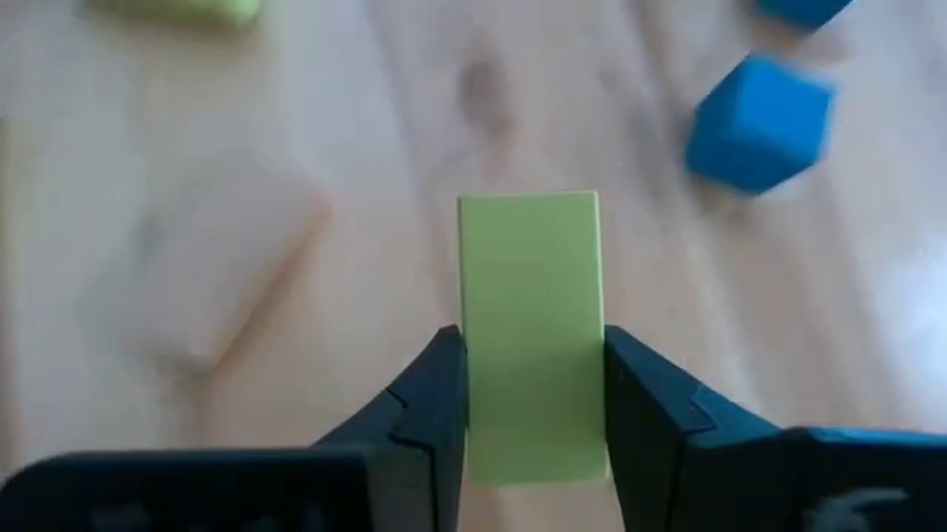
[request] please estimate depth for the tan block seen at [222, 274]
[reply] The depth is 150 mm.
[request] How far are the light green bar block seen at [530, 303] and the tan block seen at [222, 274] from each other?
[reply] roughly 104 mm
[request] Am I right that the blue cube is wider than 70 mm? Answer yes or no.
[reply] no
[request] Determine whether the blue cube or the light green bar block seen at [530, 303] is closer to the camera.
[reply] Pretty sure it's the light green bar block.
